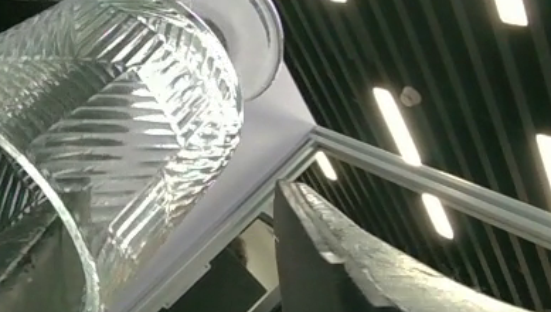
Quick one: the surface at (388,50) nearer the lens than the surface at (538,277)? Yes.
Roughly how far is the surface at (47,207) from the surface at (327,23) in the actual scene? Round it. Somewhere around 305cm.
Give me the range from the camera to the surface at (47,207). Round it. I'd estimate 11cm.
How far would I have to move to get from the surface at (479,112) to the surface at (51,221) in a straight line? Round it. Around 278cm.
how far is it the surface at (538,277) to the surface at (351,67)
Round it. I'd say 147cm.
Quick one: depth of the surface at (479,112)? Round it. The depth is 272cm.
